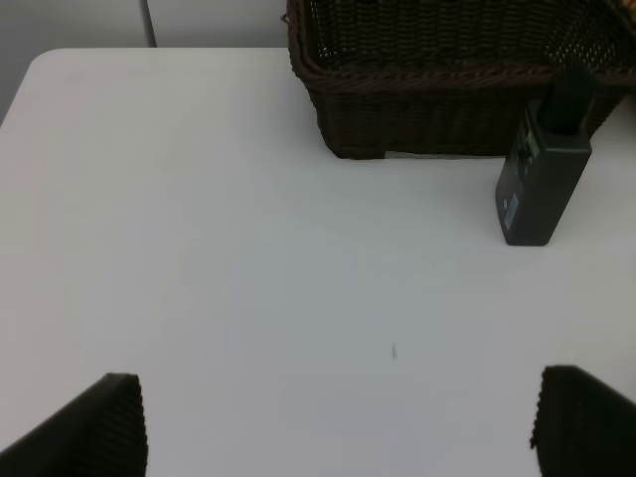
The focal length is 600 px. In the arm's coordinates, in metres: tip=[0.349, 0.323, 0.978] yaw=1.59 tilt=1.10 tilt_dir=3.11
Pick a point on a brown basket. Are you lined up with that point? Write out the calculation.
Brown basket: at (420, 77)
Where the gripper would land if lowered vertically: below the picture
Offset right in the picture ≈ 0.087 m
Offset up in the picture ≈ 0.331 m
Picture right, in the arm's axes = (cos(yaw), sin(yaw)) = (cos(1.59), sin(1.59)) = (-0.019, 1.000)
Picture up, in the arm's axes = (-sin(yaw), cos(yaw)) = (-1.000, -0.019)
Move = offset right × picture right + offset up × picture up = 0.087 × (-0.019, 1.000) + 0.331 × (-1.000, -0.019) = (-0.333, 0.081) m
Target = tip + move = (0.349, 0.323) + (-0.333, 0.081) = (0.016, 0.404) m
Distance to move = √((-0.333)² + 0.081²) = 0.343 m
Lined up (within 0.02 m)? 0.343 ≥ 0.02, so no
